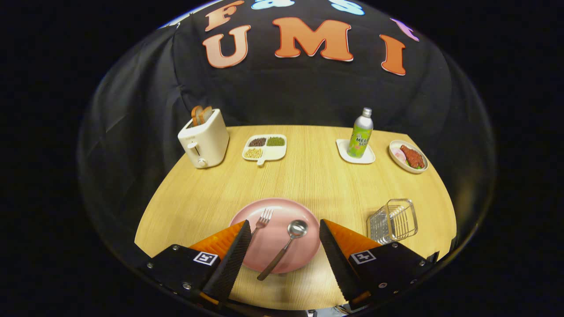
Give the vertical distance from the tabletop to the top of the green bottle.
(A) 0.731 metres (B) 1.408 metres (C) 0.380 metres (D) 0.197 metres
(D) 0.197 metres
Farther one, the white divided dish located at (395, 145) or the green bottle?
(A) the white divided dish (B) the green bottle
(A) the white divided dish
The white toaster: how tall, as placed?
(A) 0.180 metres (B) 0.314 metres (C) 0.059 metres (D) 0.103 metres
(A) 0.180 metres
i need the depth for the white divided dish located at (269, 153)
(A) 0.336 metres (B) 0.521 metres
(B) 0.521 metres
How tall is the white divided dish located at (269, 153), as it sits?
0.018 metres
